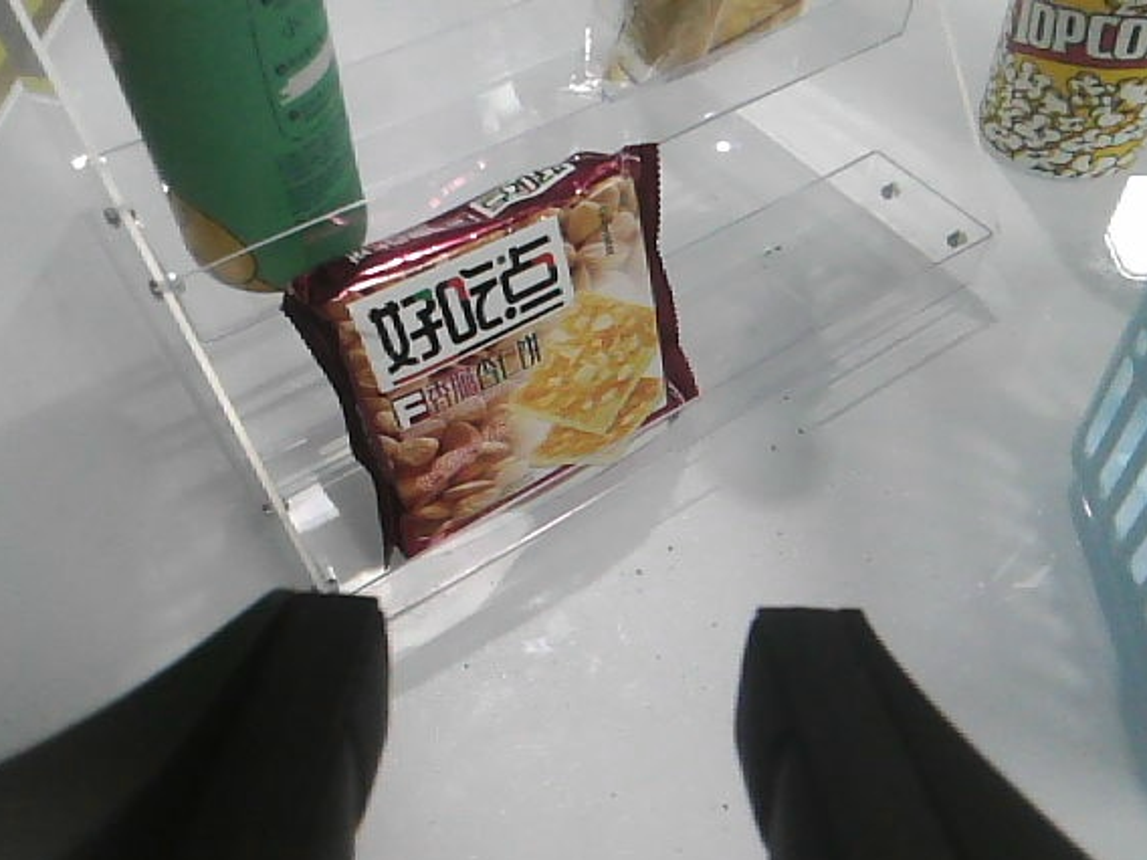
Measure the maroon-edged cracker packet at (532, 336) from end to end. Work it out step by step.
Physical span ≈ 13.6 cm
Endpoints: (346, 419), (665, 277)
Span in the image = √((665 - 346)² + (419 - 277)²) = 349 px
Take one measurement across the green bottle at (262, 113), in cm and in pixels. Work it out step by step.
Physical span ≈ 6.2 cm
Endpoints: (154, 157), (338, 83)
Span in the image = √((338 - 154)² + (157 - 83)²) = 198 px
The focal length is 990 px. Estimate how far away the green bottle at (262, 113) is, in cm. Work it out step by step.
Distance from the camera = focal length × physical span / span in the image = 990 × 6.2 / 198 = 31.0 cm
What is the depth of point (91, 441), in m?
0.441
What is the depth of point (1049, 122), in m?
0.520
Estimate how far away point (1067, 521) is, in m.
0.411
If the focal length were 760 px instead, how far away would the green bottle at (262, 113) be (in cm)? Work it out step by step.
Distance from the camera = focal length × physical span / span in the image = 760 × 6.2 / 198 = 23.8 cm
